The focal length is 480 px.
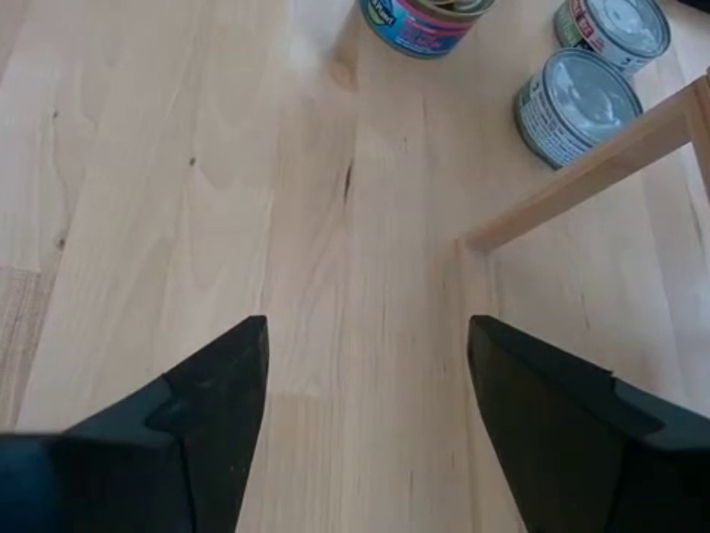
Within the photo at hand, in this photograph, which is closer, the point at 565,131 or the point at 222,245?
the point at 222,245

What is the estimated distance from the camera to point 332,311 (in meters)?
0.251

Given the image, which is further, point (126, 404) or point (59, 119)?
point (59, 119)

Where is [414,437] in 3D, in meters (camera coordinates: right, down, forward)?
(0.030, 0.086, 0.245)

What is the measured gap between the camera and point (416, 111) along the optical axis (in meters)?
0.321

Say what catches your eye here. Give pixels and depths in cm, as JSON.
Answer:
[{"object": "shelf leg", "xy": [583, 176], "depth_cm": 21.5}]

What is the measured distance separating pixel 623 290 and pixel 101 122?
0.337 meters

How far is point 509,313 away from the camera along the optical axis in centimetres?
29.3

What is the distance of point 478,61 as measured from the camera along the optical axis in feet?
1.184

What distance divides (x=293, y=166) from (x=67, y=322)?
140 millimetres

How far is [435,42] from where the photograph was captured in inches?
12.74

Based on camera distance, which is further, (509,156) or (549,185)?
(509,156)

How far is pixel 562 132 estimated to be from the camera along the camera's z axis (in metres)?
0.324

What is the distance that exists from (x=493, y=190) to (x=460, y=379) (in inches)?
5.07

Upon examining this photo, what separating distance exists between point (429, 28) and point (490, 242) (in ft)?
0.475

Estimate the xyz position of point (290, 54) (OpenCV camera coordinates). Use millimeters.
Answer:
(-40, -132, 298)

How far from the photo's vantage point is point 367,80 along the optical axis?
1.029 ft

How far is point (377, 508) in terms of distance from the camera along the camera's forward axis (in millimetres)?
226
